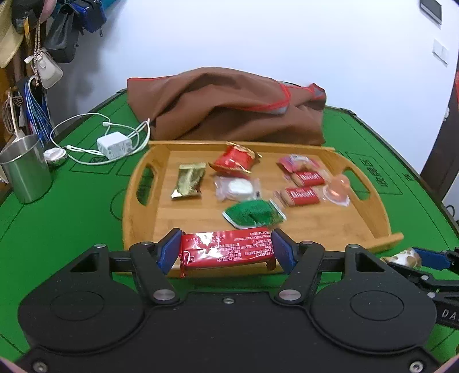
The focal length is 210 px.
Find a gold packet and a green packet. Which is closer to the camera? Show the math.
Gold packet: pixel (189, 181), depth ≈ 29.3 cm
Green packet: pixel (252, 214), depth ≈ 23.6 cm
Compare the depths: 23.6 < 29.3
Closer to the camera: green packet
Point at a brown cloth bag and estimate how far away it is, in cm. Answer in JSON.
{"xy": [229, 106], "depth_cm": 34.8}
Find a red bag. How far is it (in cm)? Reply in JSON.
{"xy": [235, 159], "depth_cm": 30.9}
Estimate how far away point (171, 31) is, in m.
0.641
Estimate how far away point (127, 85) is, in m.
0.624
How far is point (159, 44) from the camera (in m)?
0.668
